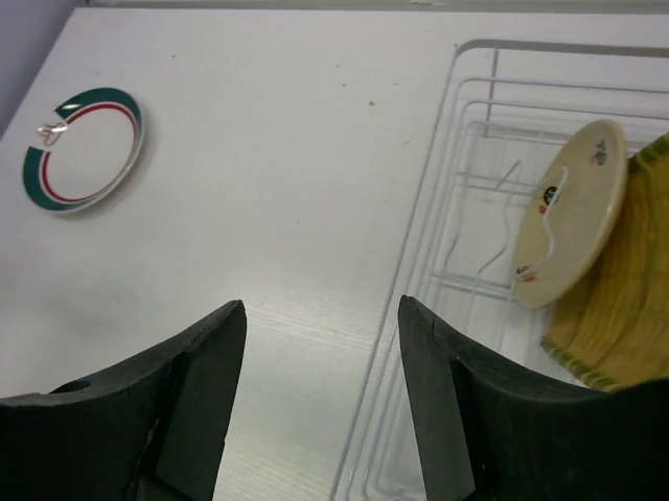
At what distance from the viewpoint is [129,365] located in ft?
0.288

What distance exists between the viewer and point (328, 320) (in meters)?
0.420

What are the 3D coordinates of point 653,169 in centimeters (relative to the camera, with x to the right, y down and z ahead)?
(20.5, -5.4, 26.4)

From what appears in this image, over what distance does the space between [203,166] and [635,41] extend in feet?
1.673

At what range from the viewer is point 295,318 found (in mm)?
430

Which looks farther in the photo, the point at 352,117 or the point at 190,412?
the point at 352,117

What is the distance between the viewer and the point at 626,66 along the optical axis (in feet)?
1.408

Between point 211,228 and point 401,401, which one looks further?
point 211,228

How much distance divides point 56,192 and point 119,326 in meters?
0.239

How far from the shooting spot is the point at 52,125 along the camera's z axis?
0.622 metres

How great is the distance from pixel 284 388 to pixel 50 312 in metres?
0.331

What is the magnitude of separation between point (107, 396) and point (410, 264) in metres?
0.370

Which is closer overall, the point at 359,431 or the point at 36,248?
the point at 359,431

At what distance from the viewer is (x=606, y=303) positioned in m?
0.288

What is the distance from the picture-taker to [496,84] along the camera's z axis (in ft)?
1.510

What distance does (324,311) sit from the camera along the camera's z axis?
42.4 centimetres

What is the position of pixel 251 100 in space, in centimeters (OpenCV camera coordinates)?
(-11.2, -20.2, 54.2)

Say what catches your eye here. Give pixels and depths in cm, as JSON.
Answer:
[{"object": "yellow patterned plate", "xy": [623, 314], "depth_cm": 27.0}, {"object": "bird design", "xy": [549, 195], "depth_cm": 35.1}]
